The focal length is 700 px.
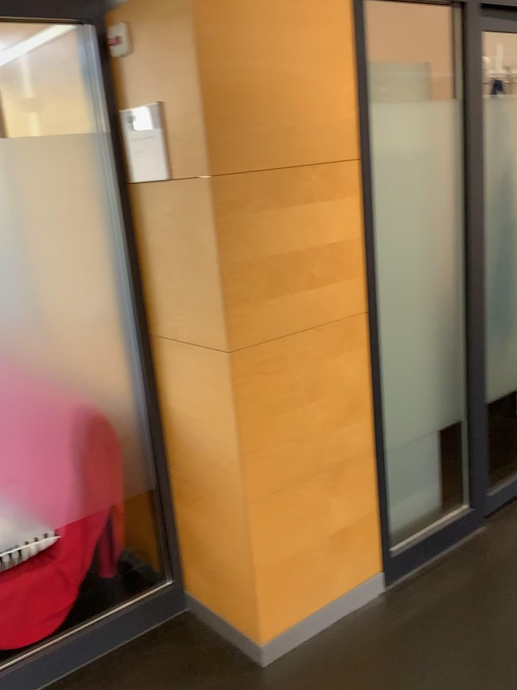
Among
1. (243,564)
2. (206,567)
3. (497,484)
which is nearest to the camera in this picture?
(243,564)

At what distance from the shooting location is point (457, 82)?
2598 millimetres

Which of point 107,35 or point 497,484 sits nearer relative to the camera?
point 107,35

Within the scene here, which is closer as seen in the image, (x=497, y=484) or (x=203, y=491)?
(x=203, y=491)

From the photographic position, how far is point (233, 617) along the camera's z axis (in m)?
2.32

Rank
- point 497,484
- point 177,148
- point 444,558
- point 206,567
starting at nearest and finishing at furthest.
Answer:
point 177,148, point 206,567, point 444,558, point 497,484

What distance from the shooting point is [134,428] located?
247 cm

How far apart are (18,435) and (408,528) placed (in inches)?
66.2

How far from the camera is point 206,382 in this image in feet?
6.89

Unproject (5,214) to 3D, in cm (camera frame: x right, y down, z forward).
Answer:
(-75, -39, 207)

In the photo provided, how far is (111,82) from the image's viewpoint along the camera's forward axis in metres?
2.12

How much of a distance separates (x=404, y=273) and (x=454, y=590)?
3.90ft

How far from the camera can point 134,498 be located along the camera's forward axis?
269cm

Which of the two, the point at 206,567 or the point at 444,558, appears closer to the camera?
the point at 206,567

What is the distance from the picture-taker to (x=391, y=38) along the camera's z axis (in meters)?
2.51

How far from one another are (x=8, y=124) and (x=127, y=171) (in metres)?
0.85

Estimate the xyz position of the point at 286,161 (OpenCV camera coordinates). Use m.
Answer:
(0.08, -0.55, 2.12)

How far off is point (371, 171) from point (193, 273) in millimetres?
912

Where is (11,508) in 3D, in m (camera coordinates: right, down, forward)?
(-0.79, 0.52, 2.22)

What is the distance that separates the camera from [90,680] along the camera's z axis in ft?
7.52

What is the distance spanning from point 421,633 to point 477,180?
5.77ft

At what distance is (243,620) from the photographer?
230 centimetres

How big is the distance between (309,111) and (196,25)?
0.46 metres
